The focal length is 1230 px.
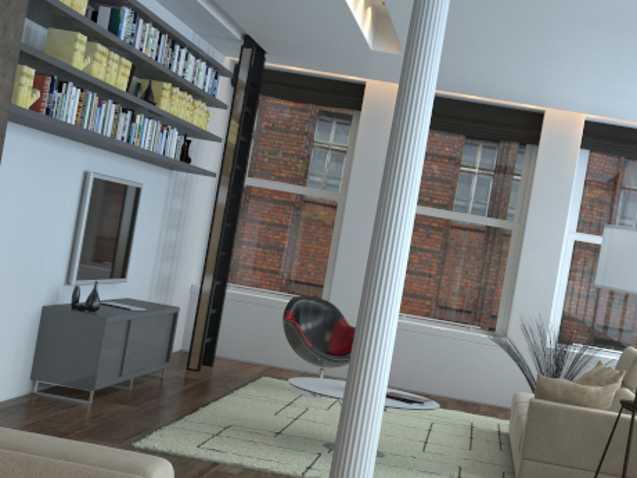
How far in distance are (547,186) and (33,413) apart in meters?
6.17

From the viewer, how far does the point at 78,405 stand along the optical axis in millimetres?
8314

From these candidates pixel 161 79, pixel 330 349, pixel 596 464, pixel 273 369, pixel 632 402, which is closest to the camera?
pixel 632 402

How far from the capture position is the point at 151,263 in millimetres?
10962

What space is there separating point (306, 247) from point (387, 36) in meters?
3.12

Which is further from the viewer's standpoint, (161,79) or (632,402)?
(161,79)

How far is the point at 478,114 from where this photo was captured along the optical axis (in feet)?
40.9

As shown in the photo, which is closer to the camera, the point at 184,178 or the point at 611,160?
the point at 184,178

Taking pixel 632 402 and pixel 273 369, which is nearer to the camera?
pixel 632 402

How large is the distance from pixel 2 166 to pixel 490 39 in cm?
359

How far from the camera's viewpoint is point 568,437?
7624 millimetres

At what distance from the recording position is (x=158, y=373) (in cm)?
1057

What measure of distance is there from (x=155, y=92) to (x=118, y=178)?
779 millimetres

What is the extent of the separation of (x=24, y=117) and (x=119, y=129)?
1.66 meters

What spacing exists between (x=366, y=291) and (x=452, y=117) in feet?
24.5

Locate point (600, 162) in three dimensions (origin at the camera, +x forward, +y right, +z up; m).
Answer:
(12.41, 2.88, 0.78)

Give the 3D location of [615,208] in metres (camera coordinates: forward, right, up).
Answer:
(12.38, 3.03, 0.31)

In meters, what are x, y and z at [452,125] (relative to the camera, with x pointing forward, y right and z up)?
(12.44, 1.36, 1.16)

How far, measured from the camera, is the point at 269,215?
12.8 meters

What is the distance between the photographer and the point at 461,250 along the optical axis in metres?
12.6

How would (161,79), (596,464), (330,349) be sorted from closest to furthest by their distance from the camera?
(596,464) < (161,79) < (330,349)

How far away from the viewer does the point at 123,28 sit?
800cm

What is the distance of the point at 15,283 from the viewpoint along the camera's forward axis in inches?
310
